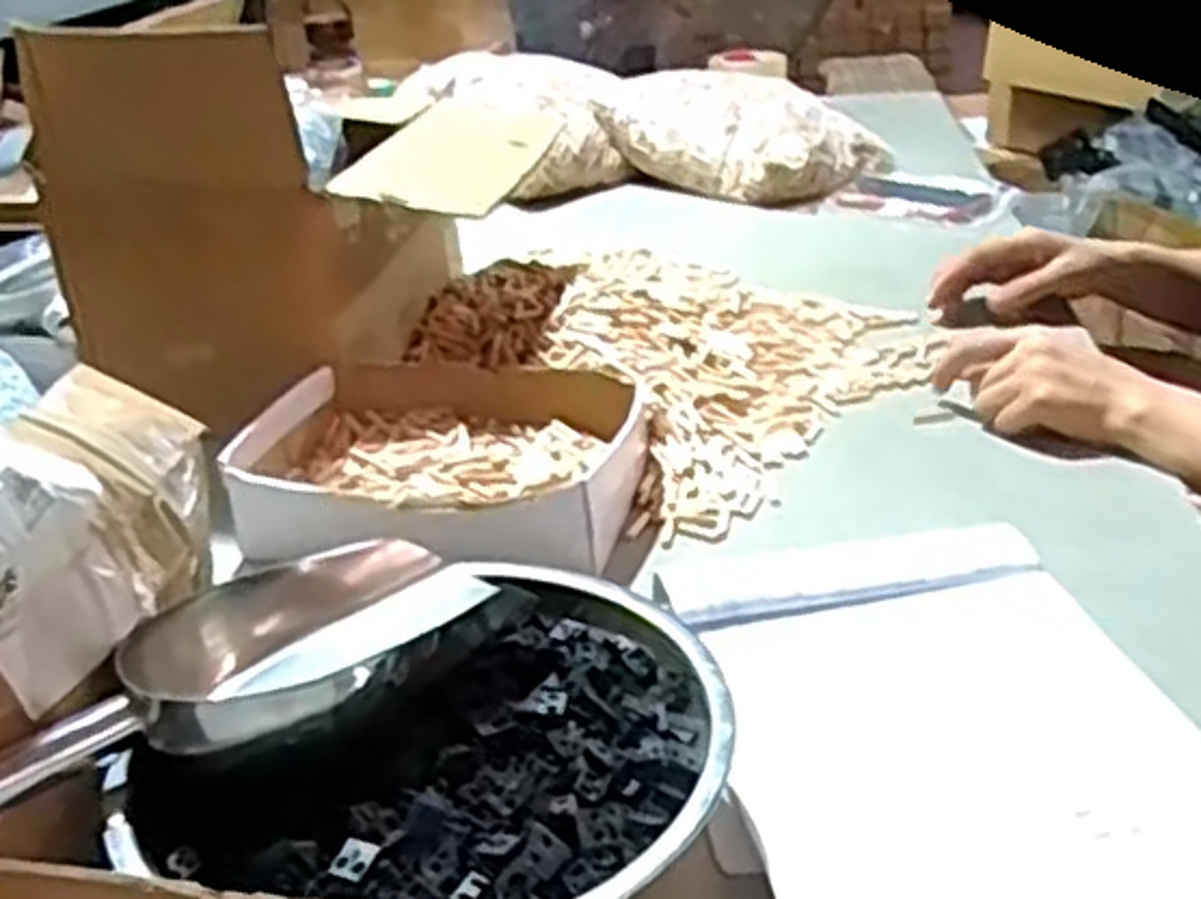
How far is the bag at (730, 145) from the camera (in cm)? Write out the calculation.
Edge pixels: (604, 115), (891, 159)
Physical size ≈ 34.2 cm
Size in the image = √((891 - 604)² + (159 - 115)²) = 290 px
Focal length ≈ 1270 px
Distance from the camera = focal length · physical size / size in the image = 1270 · 34.2 / 290 = 149.8 cm
